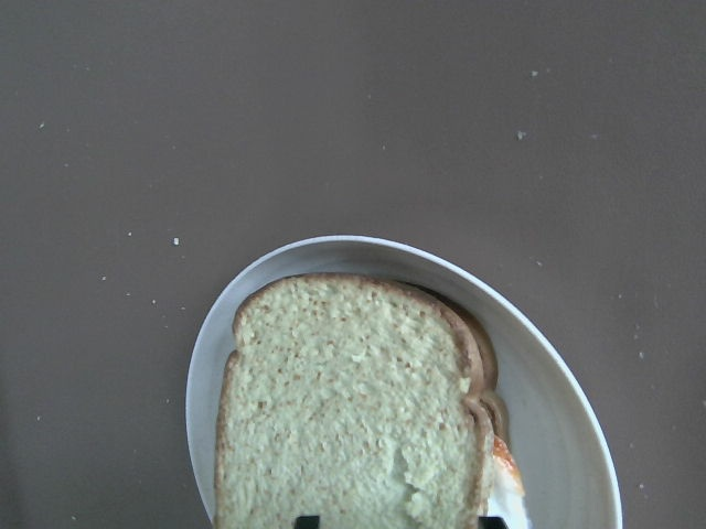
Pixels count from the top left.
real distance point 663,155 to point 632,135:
1.2cm
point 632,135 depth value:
17.5cm
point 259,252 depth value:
26.4cm
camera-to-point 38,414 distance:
39.5cm
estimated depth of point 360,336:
18.7cm
